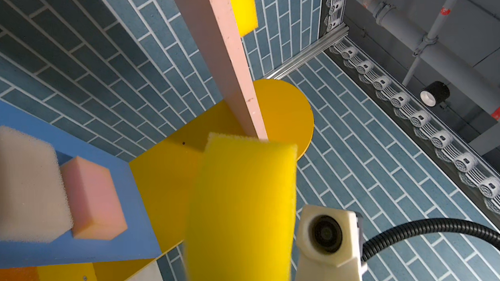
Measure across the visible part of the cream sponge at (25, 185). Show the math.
Real size ≈ 11.3 cm
Endpoints: (20, 132), (31, 241)
Size in the image = √((31 - 20)² + (241 - 132)²) = 110 px
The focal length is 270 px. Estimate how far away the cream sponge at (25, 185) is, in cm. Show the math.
Distance = focal length × real size / size in the image = 270 × 11.3 / 110 = 27.7 cm
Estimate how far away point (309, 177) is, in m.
0.861
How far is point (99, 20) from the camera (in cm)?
53.8
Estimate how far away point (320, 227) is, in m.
0.160
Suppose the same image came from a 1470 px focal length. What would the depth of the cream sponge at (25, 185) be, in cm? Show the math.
Distance = focal length × real size / size in the image = 1470 × 11.3 / 110 = 151.0 cm
